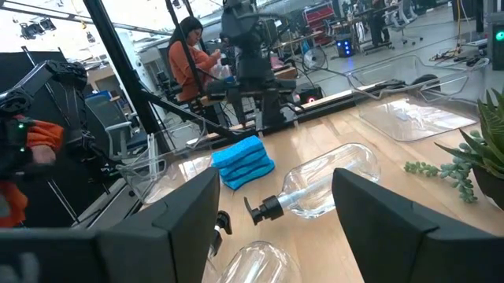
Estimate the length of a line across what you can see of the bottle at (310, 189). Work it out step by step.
Actual size ≈ 20.3 cm
Edges: (252, 219), (376, 157)
Size in the image = √((376 − 252)² + (219 − 157)²) = 139 px
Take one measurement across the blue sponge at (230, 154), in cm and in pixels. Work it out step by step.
Actual size ≈ 10.6 cm
Edges: (212, 163), (260, 141)
Size in the image = √((260 − 212)² + (163 − 141)²) = 53 px
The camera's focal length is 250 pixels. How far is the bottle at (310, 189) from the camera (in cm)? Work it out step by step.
Distance from the camera = focal length × actual size / size in the image = 250 × 20.3 / 139 = 36.5 cm
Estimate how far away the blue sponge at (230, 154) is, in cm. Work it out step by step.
Distance from the camera = focal length × actual size / size in the image = 250 × 10.6 / 53 = 50.0 cm
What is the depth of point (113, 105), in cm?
349.3
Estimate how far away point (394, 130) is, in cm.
51.9
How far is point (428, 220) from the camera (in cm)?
6.4
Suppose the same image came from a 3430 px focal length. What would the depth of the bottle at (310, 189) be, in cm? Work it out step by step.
Distance from the camera = focal length × actual size / size in the image = 3430 × 20.3 / 139 = 500.9 cm
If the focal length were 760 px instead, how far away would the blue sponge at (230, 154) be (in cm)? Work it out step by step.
Distance from the camera = focal length × actual size / size in the image = 760 × 10.6 / 53 = 152.0 cm
